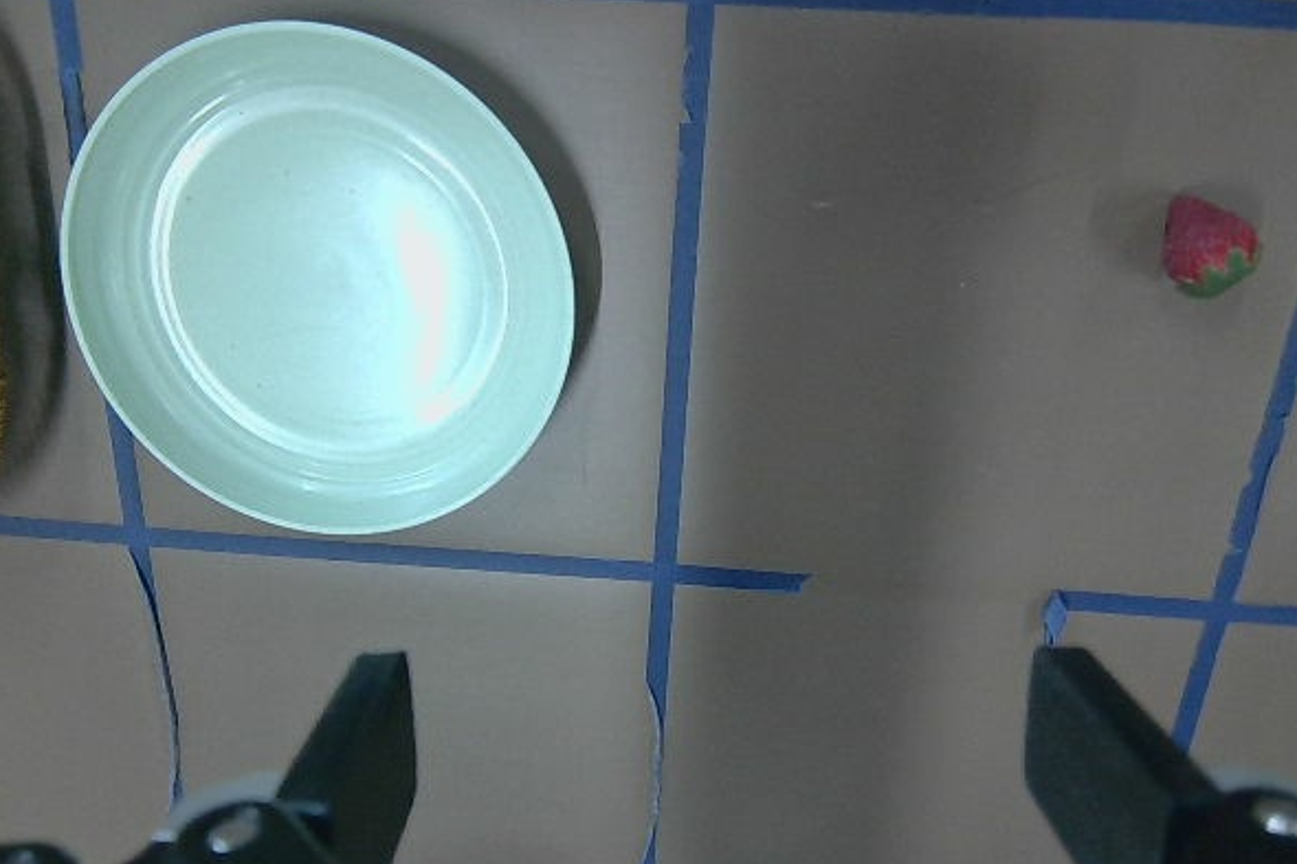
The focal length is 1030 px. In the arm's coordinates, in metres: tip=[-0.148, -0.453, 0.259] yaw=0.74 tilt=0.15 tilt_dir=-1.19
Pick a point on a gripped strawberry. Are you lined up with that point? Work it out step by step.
Gripped strawberry: at (1210, 242)
Going straight down, the gripper lands at: (720, 298)
Error right in the picture ≈ 0.170 m
Error up in the picture ≈ 0.025 m
Picture right, in the arm's axes = (cos(yaw), sin(yaw)) = (cos(0.74), sin(0.74)) = (0.738, 0.674)
Picture up, in the arm's axes = (-sin(yaw), cos(yaw)) = (-0.674, 0.738)
Move = error right × picture right + error up × picture up = 0.170 × (0.738, 0.674) + 0.025 × (-0.674, 0.738) = (0.109, 0.133) m
Target = tip + move = (-0.148, -0.453) + (0.109, 0.133) = (-0.039, -0.320) m
Length of the move = √(0.109² + 0.133²) = 0.172 m
Lined up (within 0.02 m)? 0.172 ≥ 0.02, so no
